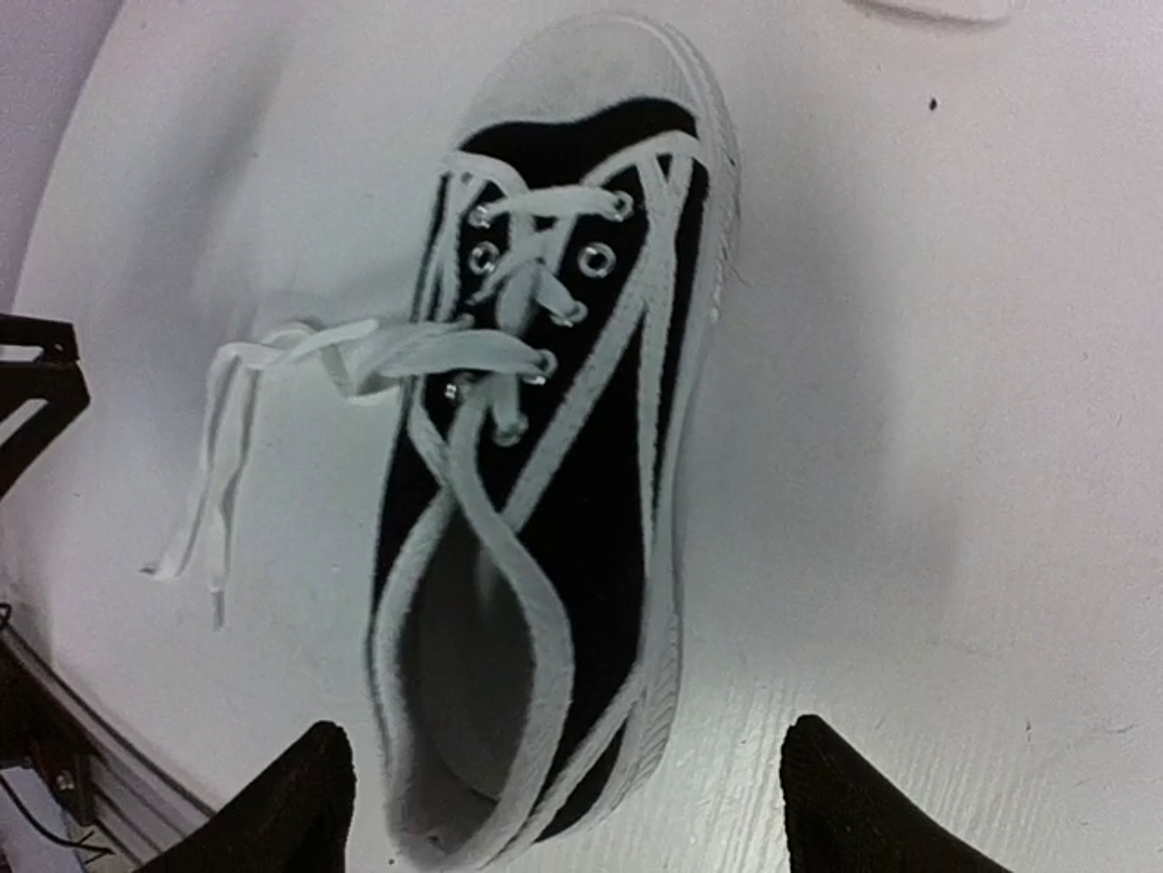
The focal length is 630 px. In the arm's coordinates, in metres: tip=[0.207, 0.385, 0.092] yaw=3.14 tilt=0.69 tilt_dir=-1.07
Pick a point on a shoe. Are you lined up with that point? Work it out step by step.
Shoe: at (522, 644)
Going straight down, the gripper lands at: (653, 684)
Gap right in the image ≈ -0.017 m
Gap up in the image ≈ 0.015 m
Image right, in the arm's axes = (cos(yaw), sin(yaw)) = (cos(3.14), sin(3.14)) = (-1.000, 0.002)
Image up, in the arm's axes = (-sin(yaw), cos(yaw)) = (-0.002, -1.000)
Move = gap right × image right + gap up × image up = -0.017 × (-1.000, 0.002) + 0.015 × (-0.002, -1.000) = (0.017, -0.015) m
New position = tip + move = (0.207, 0.385) + (0.017, -0.015) = (0.224, 0.370) m
Distance to move = √(0.017² + (-0.015)²) = 0.023 m
Lined up (within 0.02 m)? 0.023 ≥ 0.02, so no
